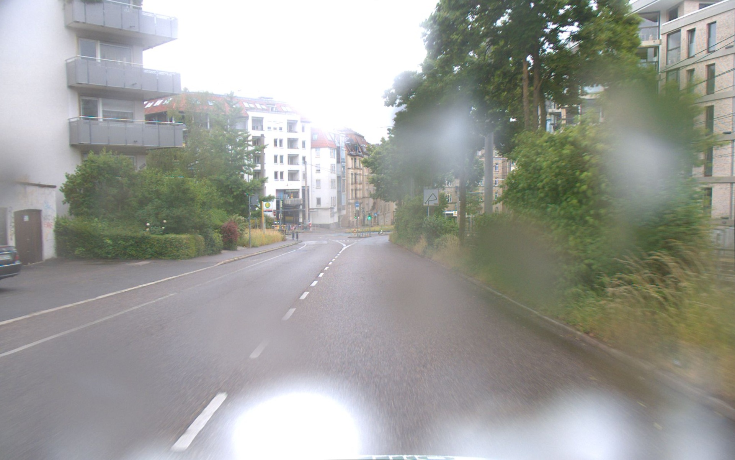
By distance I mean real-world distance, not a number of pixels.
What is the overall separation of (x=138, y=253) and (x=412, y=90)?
13910mm

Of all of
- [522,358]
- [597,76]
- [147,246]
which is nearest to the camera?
[522,358]

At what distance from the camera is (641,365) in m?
6.67

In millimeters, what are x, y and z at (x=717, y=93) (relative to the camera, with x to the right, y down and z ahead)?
(24776, -9100, 44536)

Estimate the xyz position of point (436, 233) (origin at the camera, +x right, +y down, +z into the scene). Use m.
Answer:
(3.07, 0.31, 29.95)

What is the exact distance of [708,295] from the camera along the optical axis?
7.32 m

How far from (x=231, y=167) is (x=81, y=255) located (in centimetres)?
3214

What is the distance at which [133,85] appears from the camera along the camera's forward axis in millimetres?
32329

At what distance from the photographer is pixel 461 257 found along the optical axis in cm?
2311

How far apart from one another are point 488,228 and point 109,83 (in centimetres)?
2238

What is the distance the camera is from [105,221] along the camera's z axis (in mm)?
28551

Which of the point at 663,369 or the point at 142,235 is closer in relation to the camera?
the point at 663,369

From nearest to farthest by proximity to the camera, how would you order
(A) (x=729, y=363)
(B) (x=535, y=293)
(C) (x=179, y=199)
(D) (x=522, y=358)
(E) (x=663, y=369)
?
(A) (x=729, y=363) → (E) (x=663, y=369) → (D) (x=522, y=358) → (B) (x=535, y=293) → (C) (x=179, y=199)

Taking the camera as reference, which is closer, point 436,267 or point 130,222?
point 436,267

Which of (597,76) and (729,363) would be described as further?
(597,76)

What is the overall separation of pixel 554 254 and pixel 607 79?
4.55 m

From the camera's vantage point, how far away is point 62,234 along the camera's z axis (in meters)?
27.3

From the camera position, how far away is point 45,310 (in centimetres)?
1233

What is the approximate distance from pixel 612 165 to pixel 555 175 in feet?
4.06

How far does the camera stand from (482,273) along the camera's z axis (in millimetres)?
16692

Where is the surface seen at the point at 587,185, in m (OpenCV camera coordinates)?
(3.13, -0.57, 9.08)

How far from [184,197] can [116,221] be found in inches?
126

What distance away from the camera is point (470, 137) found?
85.5 ft
